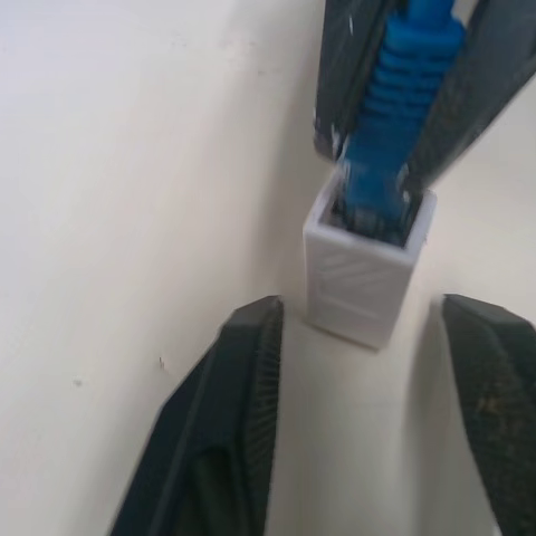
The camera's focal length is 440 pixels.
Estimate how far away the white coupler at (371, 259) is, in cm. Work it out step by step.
Real size ≈ 2.0 cm
Endpoints: (303, 234), (412, 274)
Size in pixels = √((412 - 303)² + (274 - 234)²) = 116 px
Depth = focal length × real size / size in pixels = 440 × 2.0 / 116 = 7.6 cm
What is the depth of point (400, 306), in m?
0.084
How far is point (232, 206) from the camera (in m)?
0.117
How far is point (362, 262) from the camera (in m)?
0.079
